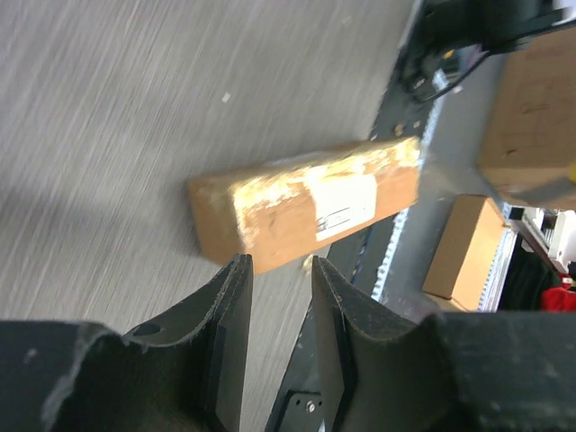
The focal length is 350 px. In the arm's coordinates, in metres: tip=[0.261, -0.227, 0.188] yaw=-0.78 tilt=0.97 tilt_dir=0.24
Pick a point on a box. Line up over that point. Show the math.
Box: pixel (270, 211)
Spot straight below the gripper: (152, 224)
Gap right in the image ≈ 0.062 m
Gap up in the image ≈ 0.012 m
Image right, in the arm's axes = (cos(yaw), sin(yaw)) = (cos(-0.78), sin(-0.78)) = (0.711, -0.703)
Image up, in the arm's axes = (-sin(yaw), cos(yaw)) = (0.703, 0.711)
Move = gap right × image right + gap up × image up = 0.062 × (0.711, -0.703) + 0.012 × (0.703, 0.711) = (0.053, -0.035) m
Target = tip + move = (0.261, -0.227) + (0.053, -0.035) = (0.314, -0.262) m
Distance to move = √(0.053² + (-0.035)²) = 0.064 m
Lined up to begin with (within 0.02 m)? 0.064 ≥ 0.02, so no
